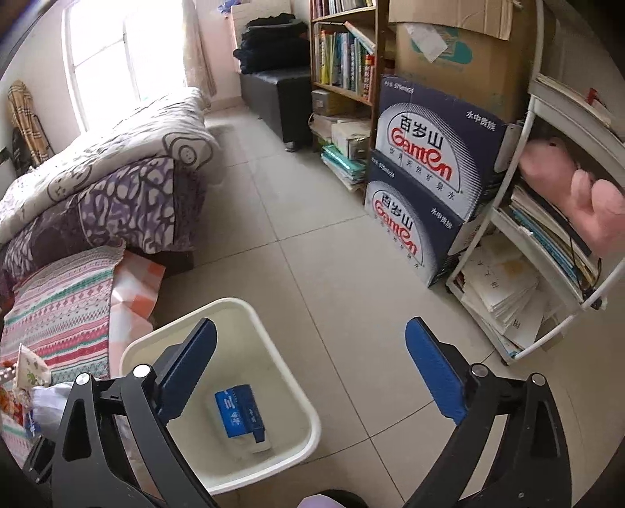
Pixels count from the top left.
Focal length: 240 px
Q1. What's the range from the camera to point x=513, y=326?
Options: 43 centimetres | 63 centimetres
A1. 43 centimetres

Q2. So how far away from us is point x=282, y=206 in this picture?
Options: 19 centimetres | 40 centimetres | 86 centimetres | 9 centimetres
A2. 86 centimetres

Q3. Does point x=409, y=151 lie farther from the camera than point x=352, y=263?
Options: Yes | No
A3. No

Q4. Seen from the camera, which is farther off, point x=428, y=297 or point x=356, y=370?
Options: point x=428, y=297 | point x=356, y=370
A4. point x=428, y=297

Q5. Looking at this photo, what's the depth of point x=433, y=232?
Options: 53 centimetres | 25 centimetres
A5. 53 centimetres

